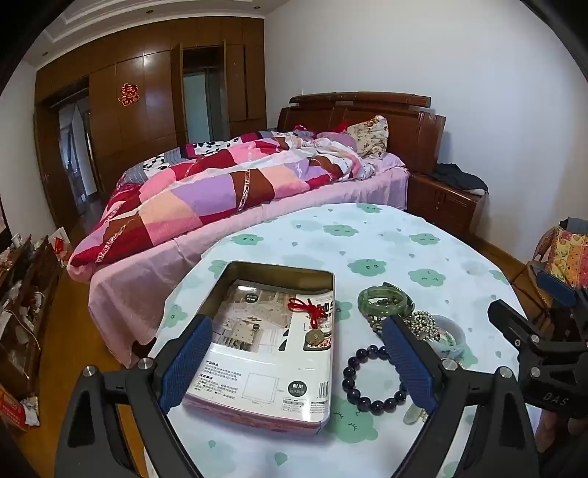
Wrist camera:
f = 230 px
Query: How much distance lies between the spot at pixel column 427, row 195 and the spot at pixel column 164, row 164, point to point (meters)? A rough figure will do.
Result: The distance is about 1.9 m.
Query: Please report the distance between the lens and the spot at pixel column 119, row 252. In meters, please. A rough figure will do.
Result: Approximately 0.6 m.
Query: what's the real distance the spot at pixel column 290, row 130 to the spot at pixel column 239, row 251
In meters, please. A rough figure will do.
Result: ~2.4 m
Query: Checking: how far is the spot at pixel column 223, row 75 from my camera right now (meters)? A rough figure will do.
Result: I'd estimate 2.3 m.
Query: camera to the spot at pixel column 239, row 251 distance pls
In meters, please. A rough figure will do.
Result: That's 0.4 m.
